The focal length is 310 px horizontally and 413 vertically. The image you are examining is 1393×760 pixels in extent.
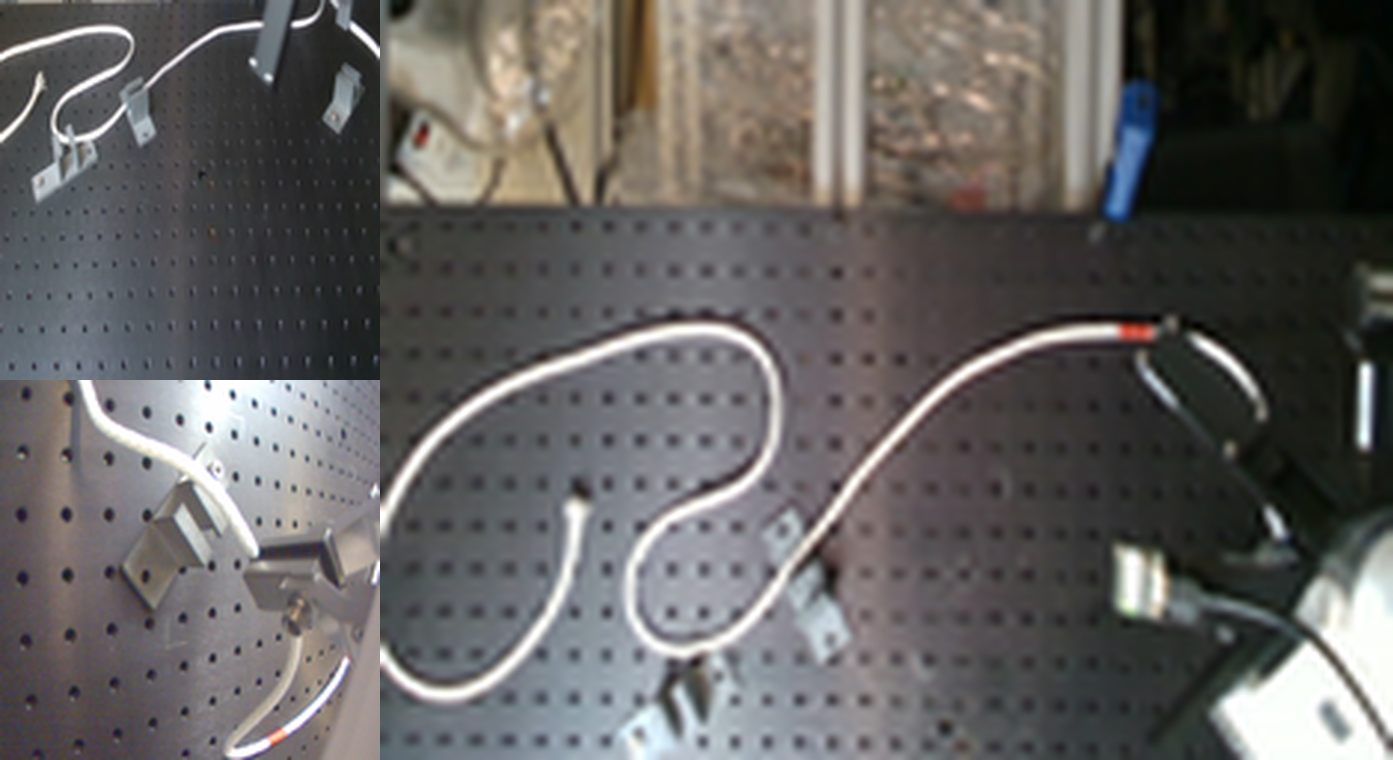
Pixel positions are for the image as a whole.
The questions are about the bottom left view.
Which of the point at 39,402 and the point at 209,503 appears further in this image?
the point at 209,503

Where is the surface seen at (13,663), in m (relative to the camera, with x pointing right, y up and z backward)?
(-0.092, -0.035, -0.141)

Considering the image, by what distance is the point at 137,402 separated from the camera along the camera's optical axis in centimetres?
17.9

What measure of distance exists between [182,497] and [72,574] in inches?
2.88

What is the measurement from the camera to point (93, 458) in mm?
164

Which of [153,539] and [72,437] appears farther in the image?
[153,539]

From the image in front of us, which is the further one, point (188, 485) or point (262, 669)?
point (262, 669)

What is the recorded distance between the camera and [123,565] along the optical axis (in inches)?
6.79

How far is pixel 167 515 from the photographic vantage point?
18.1cm

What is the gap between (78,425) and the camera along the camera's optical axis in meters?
0.158

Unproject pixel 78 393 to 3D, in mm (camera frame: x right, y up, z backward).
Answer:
(-64, 76, -157)

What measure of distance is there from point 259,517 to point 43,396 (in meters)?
0.173

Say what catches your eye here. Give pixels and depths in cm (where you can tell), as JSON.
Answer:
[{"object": "red band", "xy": [274, 740]}, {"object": "grey angled bracket fixture", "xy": [170, 547], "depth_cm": 18.8}, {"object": "white cord", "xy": [164, 455]}]

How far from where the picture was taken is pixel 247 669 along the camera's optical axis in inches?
9.49

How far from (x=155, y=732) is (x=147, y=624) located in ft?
0.175

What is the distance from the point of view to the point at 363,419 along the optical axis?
0.377 m

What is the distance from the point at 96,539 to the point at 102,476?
27mm

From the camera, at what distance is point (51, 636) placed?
0.153m
